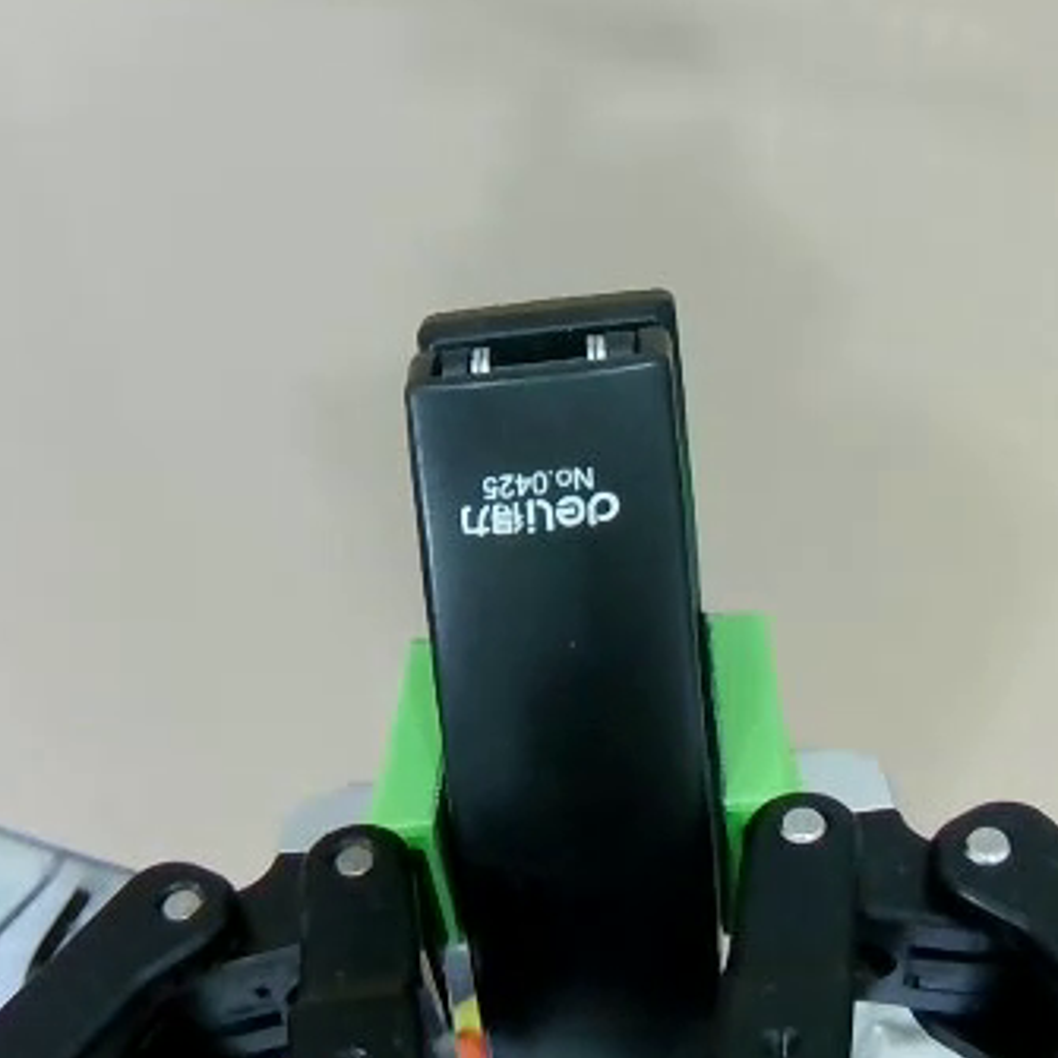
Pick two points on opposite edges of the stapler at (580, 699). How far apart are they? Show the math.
True size: about 2.7 cm
Opposite edges: (438, 709), (709, 690)
Size in the image = sqrt((709 - 438)^2 + (709 - 690)^2) = 272 px
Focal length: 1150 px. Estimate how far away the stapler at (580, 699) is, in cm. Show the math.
Distance from the camera = focal length * true size / size in the image = 1150 * 2.7 / 272 = 11.4 cm
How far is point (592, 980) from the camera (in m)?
0.113
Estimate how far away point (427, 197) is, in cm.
33.5
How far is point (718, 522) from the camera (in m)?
0.352
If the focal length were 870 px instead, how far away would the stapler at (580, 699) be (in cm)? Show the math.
Distance from the camera = focal length * true size / size in the image = 870 * 2.7 / 272 = 8.6 cm
